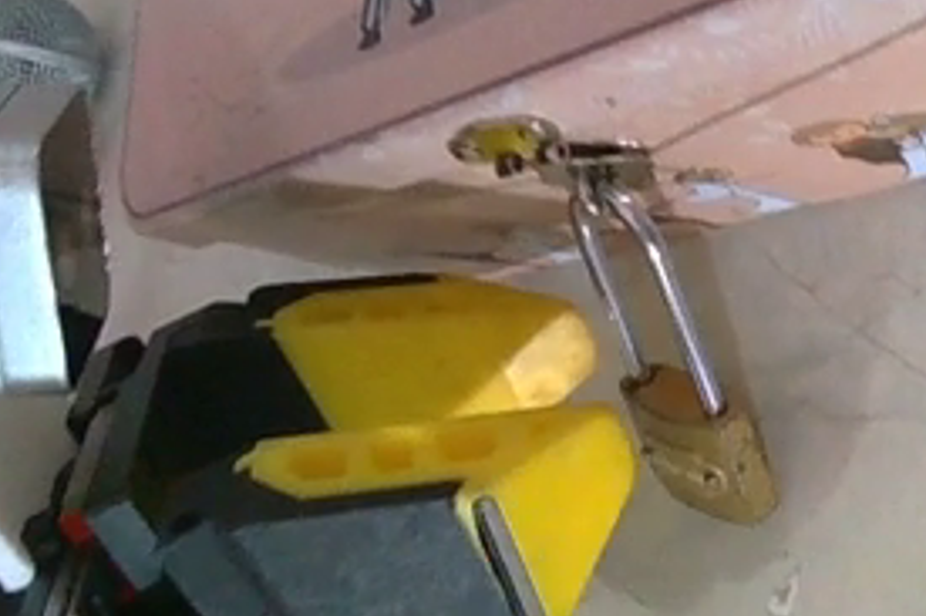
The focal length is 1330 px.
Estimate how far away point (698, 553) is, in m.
0.273
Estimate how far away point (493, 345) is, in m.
0.267
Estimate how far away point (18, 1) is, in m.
0.495
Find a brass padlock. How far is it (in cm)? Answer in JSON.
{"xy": [705, 449], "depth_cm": 25.3}
